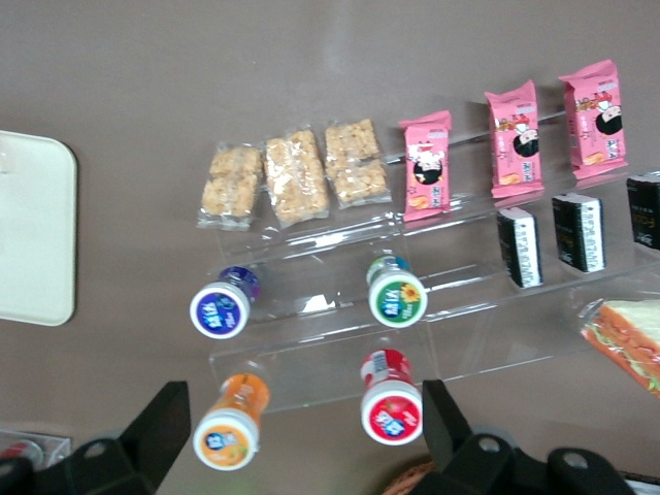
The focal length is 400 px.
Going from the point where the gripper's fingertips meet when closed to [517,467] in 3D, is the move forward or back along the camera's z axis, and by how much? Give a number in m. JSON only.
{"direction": "back", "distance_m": 0.064}

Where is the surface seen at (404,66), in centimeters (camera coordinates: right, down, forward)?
(8.8, -22.8, 49.5)

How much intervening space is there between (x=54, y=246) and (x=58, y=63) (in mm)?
244

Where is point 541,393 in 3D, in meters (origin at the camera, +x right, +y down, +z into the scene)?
(0.307, 0.215, 0.583)

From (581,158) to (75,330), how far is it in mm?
716

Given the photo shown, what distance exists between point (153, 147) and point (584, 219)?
1.695 ft

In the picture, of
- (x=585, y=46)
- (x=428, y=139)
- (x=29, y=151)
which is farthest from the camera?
(x=29, y=151)

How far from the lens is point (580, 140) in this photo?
0.449 meters

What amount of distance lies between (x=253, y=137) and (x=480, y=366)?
1.481 feet

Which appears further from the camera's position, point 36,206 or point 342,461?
point 342,461

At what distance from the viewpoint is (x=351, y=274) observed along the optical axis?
0.552 meters

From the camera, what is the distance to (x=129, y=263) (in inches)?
22.00

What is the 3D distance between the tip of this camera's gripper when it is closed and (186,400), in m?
0.045

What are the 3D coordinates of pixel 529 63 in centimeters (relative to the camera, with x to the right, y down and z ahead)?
(24.3, -23.0, 49.0)

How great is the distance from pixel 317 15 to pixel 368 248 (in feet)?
0.983

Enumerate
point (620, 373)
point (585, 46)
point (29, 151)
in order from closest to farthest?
point (585, 46), point (29, 151), point (620, 373)

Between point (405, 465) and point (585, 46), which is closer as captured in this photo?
point (585, 46)

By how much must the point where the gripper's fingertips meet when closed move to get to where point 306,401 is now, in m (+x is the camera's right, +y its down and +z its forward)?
(-0.032, 0.178, 0.441)

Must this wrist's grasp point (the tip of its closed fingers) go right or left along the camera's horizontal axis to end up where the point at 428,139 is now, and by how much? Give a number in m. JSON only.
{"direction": "right", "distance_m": 0.116}

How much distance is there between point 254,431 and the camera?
1.156ft

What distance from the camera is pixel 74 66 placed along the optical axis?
506 millimetres

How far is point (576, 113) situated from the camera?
441mm

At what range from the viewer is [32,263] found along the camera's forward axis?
560mm

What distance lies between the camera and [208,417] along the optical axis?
354mm

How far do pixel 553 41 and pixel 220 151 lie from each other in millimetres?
436

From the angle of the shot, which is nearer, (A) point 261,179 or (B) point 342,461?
(A) point 261,179

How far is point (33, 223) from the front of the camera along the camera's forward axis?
548 millimetres
